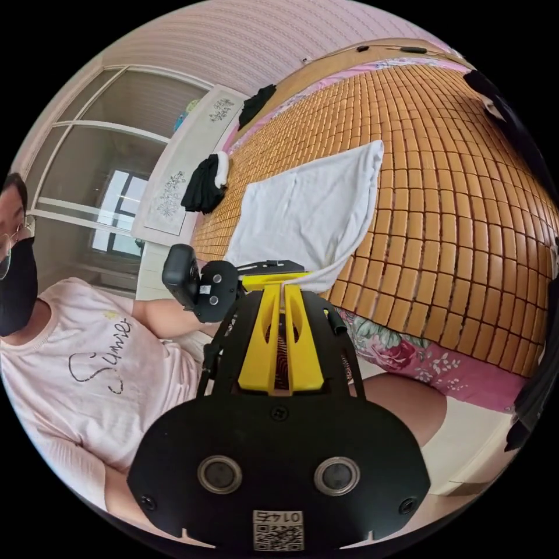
Between pixel <240, 183> and pixel <339, 364>, the greater distance from the camera belongs to pixel <240, 183>.
From the lens, pixel <357, 275> is about nineteen centimetres away.
The 3D distance between pixel <310, 410> and pixel <419, 321> comes to sixteen centimetres.
Of pixel <419, 321> and pixel <310, 410>, the one farther from the camera is pixel <419, 321>.
The distance from the camera to pixel <193, 379> minus the distance to pixel <373, 315> comes out to eleven centimetres.
Going straight from pixel <373, 315> to pixel <339, 364> covers fourteen centimetres.
